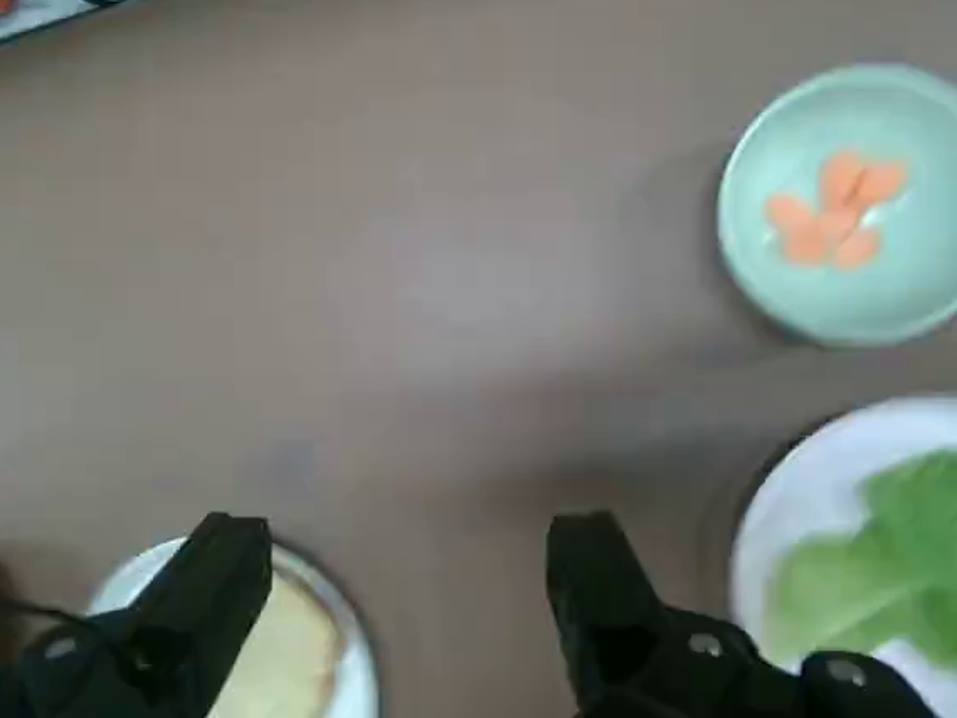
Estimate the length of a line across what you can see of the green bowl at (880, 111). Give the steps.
True size ≈ 13.2 cm
Edges: (852, 66), (852, 343)
Size in pixels = 343 − 66 = 277 px
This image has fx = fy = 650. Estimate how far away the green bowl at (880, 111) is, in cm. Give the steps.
Distance = focal length × true size / size in pixels = 650 × 13.2 / 277 = 31.0 cm
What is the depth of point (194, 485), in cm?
39.7
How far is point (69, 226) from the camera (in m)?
0.413
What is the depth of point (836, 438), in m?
0.326
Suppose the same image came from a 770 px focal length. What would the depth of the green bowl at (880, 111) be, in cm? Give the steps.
Distance = focal length × true size / size in pixels = 770 × 13.2 / 277 = 36.7 cm
